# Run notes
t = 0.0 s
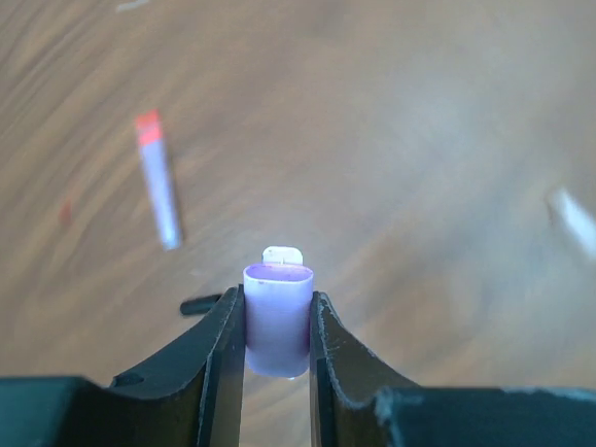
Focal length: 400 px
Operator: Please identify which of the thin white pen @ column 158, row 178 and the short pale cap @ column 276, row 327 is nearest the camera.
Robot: The short pale cap
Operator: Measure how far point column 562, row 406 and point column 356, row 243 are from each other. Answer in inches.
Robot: 9.4 in
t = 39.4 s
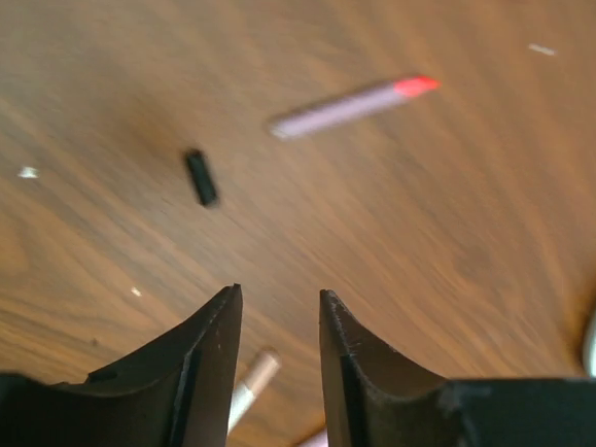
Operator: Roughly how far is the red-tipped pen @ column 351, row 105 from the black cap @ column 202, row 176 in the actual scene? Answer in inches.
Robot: 3.8 in
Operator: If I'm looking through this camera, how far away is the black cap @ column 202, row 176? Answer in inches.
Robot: 8.9 in
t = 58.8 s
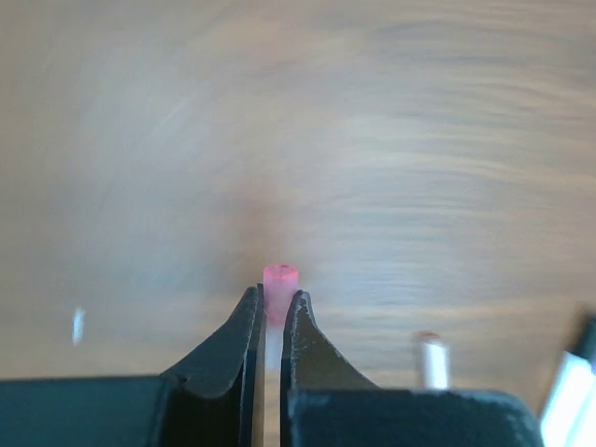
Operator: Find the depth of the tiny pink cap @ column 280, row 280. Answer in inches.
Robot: 5.2 in
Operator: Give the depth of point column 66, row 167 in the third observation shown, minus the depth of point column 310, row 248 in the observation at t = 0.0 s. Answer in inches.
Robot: -3.1 in
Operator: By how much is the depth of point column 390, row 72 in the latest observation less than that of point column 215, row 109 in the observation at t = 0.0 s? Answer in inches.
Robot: 3.6 in
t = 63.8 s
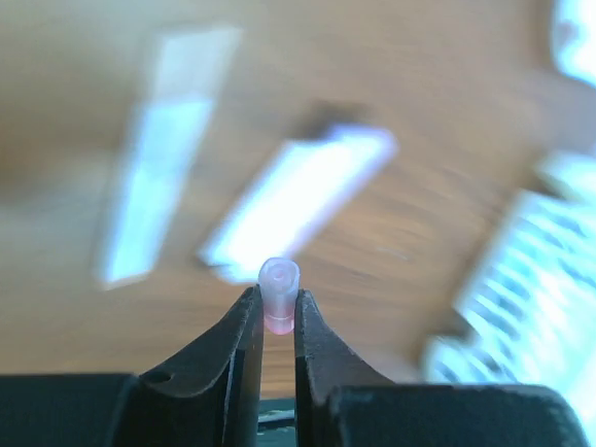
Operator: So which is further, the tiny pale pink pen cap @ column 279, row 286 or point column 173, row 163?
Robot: Point column 173, row 163
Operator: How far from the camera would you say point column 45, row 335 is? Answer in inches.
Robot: 7.5 in
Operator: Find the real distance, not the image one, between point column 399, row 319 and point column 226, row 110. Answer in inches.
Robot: 12.1 in
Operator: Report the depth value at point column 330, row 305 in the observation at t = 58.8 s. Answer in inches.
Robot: 8.6 in
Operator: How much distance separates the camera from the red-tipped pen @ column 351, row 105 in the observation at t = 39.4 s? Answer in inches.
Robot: 9.3 in
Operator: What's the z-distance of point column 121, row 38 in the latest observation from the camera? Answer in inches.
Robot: 6.1 in
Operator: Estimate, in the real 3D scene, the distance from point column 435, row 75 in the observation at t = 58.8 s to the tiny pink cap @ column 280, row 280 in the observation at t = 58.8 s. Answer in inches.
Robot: 5.7 in
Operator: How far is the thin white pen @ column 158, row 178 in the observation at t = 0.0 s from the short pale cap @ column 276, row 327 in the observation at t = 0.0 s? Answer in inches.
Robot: 8.2 in
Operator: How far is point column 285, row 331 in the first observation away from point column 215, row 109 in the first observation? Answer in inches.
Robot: 8.4 in
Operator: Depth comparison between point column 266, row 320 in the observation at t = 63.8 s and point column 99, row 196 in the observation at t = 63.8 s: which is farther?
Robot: Point column 99, row 196 in the observation at t = 63.8 s
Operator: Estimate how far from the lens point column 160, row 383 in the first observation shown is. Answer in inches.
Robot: 2.6 in
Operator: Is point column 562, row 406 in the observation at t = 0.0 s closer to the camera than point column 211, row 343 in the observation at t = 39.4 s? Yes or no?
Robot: Yes
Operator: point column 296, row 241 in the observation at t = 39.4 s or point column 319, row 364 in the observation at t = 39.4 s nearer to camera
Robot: Point column 296, row 241 in the observation at t = 39.4 s
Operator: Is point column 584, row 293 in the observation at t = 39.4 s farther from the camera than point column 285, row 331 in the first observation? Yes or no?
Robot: Yes
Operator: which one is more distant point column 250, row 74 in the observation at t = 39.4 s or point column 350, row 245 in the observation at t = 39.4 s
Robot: Point column 350, row 245 in the observation at t = 39.4 s
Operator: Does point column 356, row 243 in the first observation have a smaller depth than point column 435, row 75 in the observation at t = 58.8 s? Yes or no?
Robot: No
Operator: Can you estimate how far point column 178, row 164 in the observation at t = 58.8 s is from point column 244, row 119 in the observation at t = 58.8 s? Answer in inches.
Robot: 1.6 in
